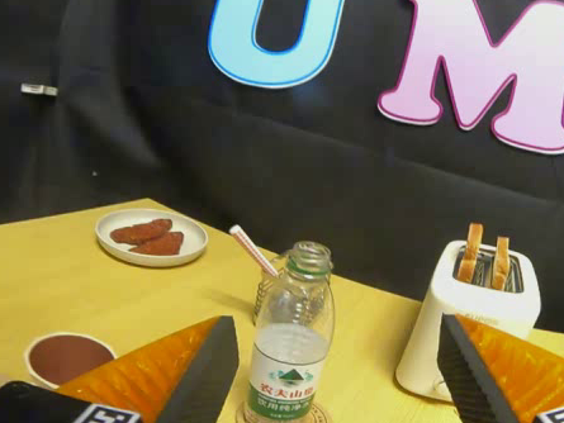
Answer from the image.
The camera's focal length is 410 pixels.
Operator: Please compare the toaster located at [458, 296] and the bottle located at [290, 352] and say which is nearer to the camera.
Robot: the bottle
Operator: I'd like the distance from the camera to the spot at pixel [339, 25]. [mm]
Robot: 672 mm
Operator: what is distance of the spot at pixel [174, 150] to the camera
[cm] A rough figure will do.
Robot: 91 cm
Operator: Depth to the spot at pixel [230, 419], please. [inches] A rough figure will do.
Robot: 14 in
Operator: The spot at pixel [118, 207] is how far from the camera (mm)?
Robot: 875 mm
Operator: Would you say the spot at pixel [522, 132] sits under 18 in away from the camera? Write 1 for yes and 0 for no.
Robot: 0
